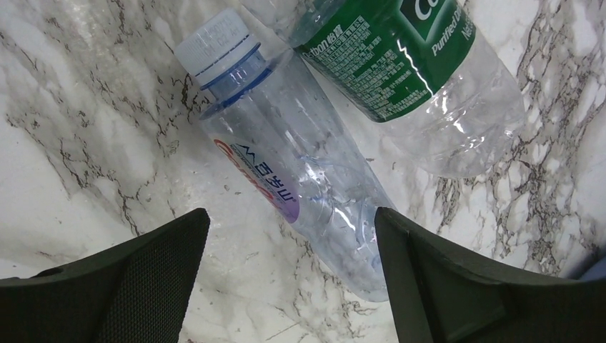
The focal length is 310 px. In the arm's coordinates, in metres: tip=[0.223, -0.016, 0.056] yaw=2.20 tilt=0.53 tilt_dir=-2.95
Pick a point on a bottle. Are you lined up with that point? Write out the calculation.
Bottle: at (272, 124)
Going straight down, the gripper lands at: (290, 213)
Offset right in the picture ≈ -0.007 m
Offset up in the picture ≈ 0.045 m
Picture right, in the arm's axes = (cos(yaw), sin(yaw)) = (cos(2.20), sin(2.20)) = (-0.589, 0.808)
Picture up, in the arm's axes = (-sin(yaw), cos(yaw)) = (-0.808, -0.589)
Move = offset right × picture right + offset up × picture up = -0.007 × (-0.589, 0.808) + 0.045 × (-0.808, -0.589) = (-0.032, -0.032) m
Goal = tip + move = (0.223, -0.016) + (-0.032, -0.032) = (0.191, -0.048) m
Length of the move = √((-0.032)² + (-0.032)²) = 0.045 m
Lined up (within 0.02 m)? 0.045 ≥ 0.02, so no
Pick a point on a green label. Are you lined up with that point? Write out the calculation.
Green label: at (390, 46)
Going straight down, the gripper lands at: (290, 213)
Offset right in the picture ≈ 0.038 m
Offset up in the picture ≈ 0.075 m
Picture right, in the arm's axes = (cos(yaw), sin(yaw)) = (cos(2.20), sin(2.20)) = (-0.589, 0.808)
Picture up, in the arm's axes = (-sin(yaw), cos(yaw)) = (-0.808, -0.589)
Move = offset right × picture right + offset up × picture up = 0.038 × (-0.589, 0.808) + 0.075 × (-0.808, -0.589) = (-0.083, -0.013) m
Goal = tip + move = (0.223, -0.016) + (-0.083, -0.013) = (0.140, -0.029) m
Length of the move = √((-0.083)² + (-0.013)²) = 0.084 m
Lined up (within 0.02 m)? 0.084 ≥ 0.02, so no
